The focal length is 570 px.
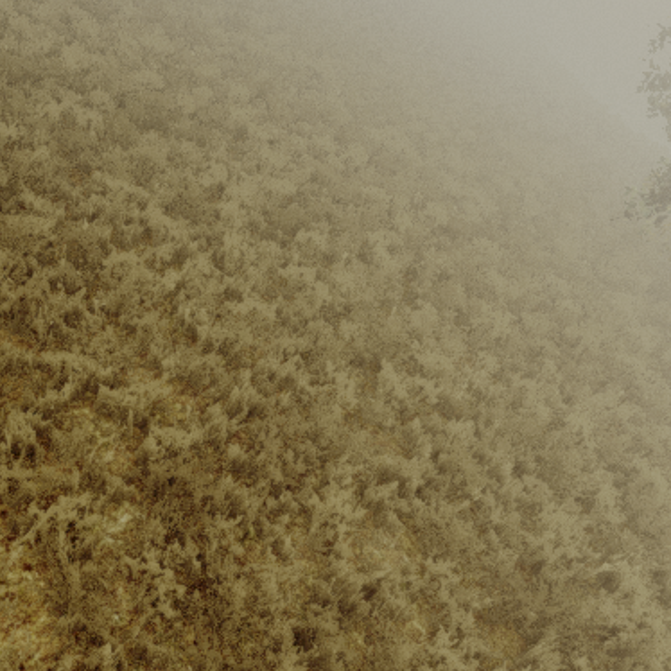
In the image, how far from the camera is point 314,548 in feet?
17.6

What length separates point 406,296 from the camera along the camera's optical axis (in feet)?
31.5

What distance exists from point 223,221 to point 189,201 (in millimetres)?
637

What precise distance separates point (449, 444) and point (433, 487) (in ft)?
1.81

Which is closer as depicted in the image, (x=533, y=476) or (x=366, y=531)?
(x=366, y=531)

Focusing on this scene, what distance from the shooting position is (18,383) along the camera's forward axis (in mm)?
5114

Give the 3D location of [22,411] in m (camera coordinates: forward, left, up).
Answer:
(4.76, 2.72, -0.65)

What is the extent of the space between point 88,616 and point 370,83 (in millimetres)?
16443

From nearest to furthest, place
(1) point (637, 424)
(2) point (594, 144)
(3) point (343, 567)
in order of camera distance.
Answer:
(3) point (343, 567) < (1) point (637, 424) < (2) point (594, 144)

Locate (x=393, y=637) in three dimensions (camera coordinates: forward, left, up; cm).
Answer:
(479, -41, -231)

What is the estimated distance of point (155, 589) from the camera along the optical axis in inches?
172

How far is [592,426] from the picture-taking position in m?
8.38

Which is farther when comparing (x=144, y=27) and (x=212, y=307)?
(x=144, y=27)

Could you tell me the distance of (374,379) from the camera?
301 inches

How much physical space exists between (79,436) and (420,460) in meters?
3.48

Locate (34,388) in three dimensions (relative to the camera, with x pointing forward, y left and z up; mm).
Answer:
(5085, 2790, -480)

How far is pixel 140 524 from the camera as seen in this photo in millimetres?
4435

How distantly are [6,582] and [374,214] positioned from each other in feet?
25.3

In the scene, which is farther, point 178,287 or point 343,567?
point 178,287

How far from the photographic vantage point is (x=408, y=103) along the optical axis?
60.1 feet

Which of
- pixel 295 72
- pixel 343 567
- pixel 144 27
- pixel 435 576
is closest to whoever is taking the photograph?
pixel 343 567

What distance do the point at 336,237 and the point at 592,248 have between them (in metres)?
8.19
